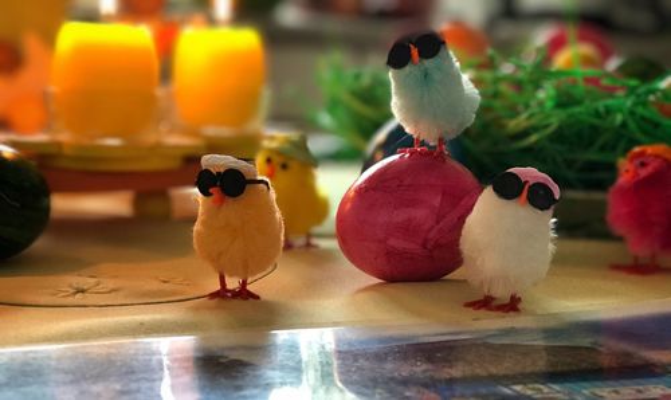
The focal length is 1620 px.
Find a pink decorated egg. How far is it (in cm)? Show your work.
Pixel: (407, 218)
Edges: (348, 258), (470, 173)
Apparent size = √((470 − 348)² + (258 − 173)²) = 149 px
Actual size ≈ 5.1 cm
Depth = focal length × actual size ÷ apparent size = 1620 × 5.1 ÷ 149 = 55.4 cm
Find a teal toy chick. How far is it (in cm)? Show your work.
Pixel: (430, 90)
Edges: (409, 35), (444, 151)
Apparent size = √((444 − 409)² + (151 − 35)²) = 121 px
Actual size ≈ 4.1 cm
Depth = focal length × actual size ÷ apparent size = 1620 × 4.1 ÷ 121 = 54.9 cm
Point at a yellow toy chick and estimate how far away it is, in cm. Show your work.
Pixel: (236, 223)
Edges: (227, 156), (246, 298)
Apparent size = √((246 − 227)² + (298 − 156)²) = 143 px
Actual size ≈ 4.7 cm
Depth = focal length × actual size ÷ apparent size = 1620 × 4.7 ÷ 143 = 53.2 cm
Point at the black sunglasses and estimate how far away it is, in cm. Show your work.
Pixel: (226, 181)
Edges: (196, 181), (269, 184)
Apparent size = √((269 − 196)² + (184 − 181)²) = 73 px
Actual size ≈ 2.4 cm
Depth = focal length × actual size ÷ apparent size = 1620 × 2.4 ÷ 73 = 53.3 cm
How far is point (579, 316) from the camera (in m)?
0.52
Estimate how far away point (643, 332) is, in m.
0.50
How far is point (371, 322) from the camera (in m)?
0.51
